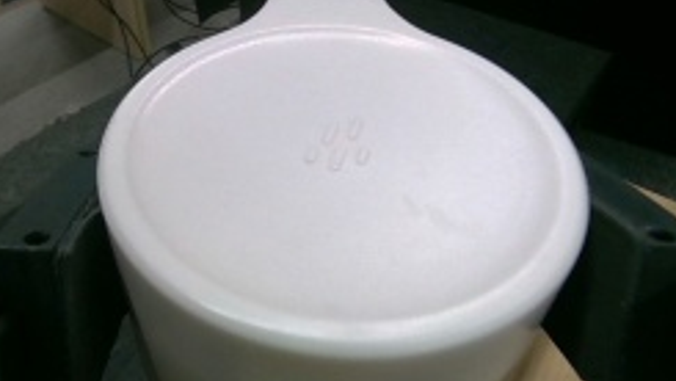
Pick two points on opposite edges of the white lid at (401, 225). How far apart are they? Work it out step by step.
Real size ~ 5.9 cm
Endpoints: (152, 72), (538, 309)
Size in pixels = sqrt((538 - 152)**2 + (309 - 72)**2) = 453 px
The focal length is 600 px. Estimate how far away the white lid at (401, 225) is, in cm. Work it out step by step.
Distance from the camera = focal length * real size / size in pixels = 600 * 5.9 / 453 = 7.8 cm
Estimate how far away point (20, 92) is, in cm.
189.9
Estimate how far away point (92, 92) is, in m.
1.88
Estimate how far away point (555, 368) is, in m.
0.53
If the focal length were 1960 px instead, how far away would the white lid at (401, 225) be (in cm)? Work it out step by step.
Distance from the camera = focal length * real size / size in pixels = 1960 * 5.9 / 453 = 25.5 cm
